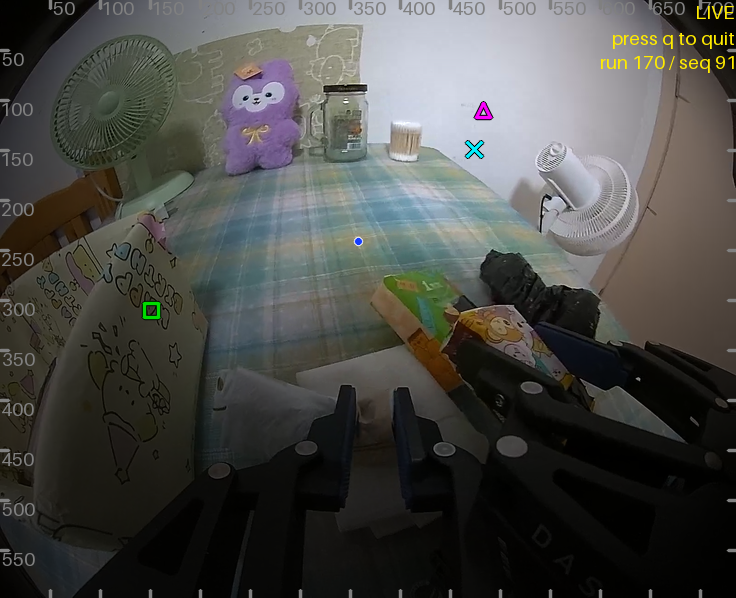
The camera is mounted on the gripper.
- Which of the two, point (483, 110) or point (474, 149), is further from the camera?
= point (474, 149)
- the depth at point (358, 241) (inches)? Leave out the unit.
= 10.1
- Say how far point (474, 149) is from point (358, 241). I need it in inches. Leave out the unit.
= 20.5
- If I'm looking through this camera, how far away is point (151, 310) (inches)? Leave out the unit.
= 4.1
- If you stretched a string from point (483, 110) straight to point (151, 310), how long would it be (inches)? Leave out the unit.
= 28.0
